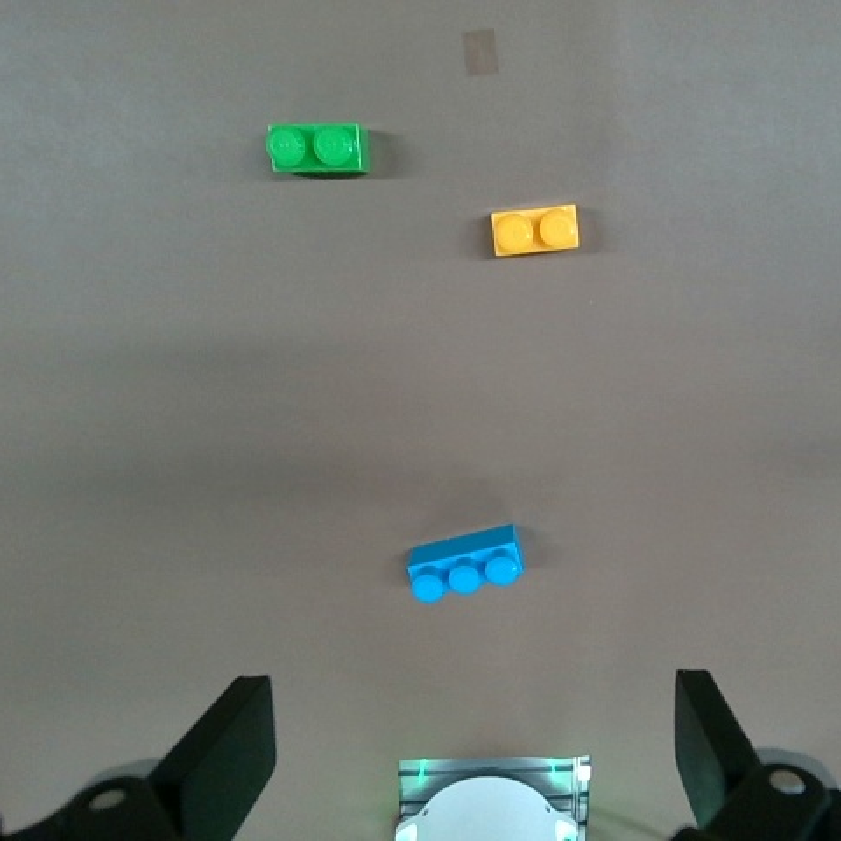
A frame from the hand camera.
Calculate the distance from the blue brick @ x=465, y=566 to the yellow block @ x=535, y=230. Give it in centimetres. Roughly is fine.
About 28 cm.
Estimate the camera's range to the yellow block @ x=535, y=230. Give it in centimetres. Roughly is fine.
About 50 cm from the camera.
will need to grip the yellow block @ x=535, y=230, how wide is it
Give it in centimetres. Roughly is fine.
Best guess: 3 cm.
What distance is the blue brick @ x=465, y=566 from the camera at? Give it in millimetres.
Close to 570 mm.
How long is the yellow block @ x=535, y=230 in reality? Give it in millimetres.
Maybe 65 mm.
